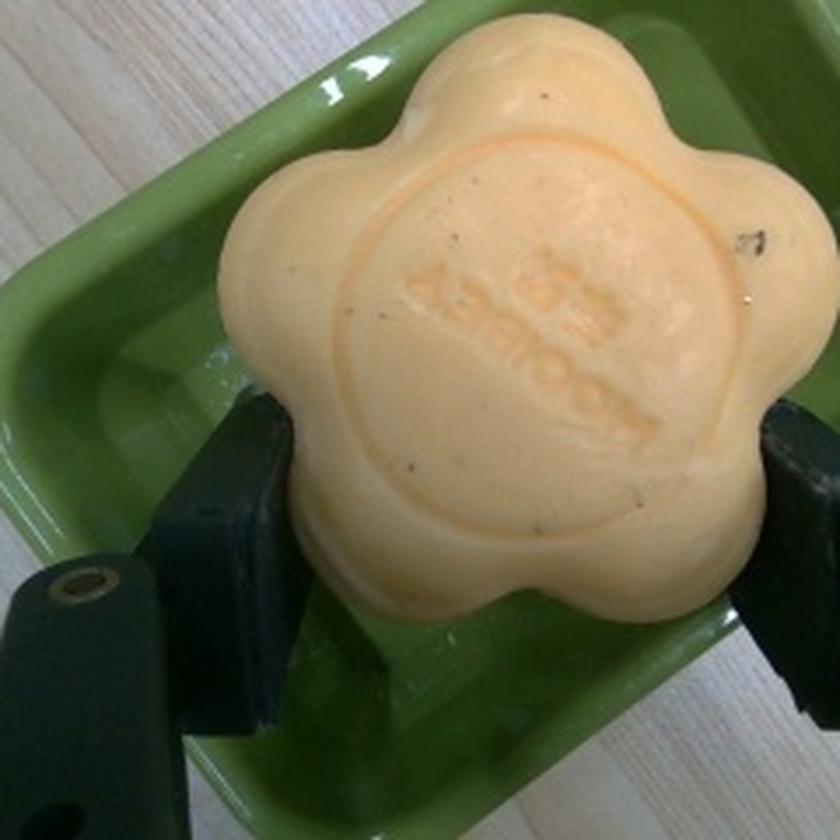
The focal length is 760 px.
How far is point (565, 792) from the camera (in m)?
0.13
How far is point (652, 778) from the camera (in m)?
0.13
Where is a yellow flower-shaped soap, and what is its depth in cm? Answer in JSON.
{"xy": [533, 285], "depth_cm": 6.1}
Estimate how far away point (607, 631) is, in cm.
10.4
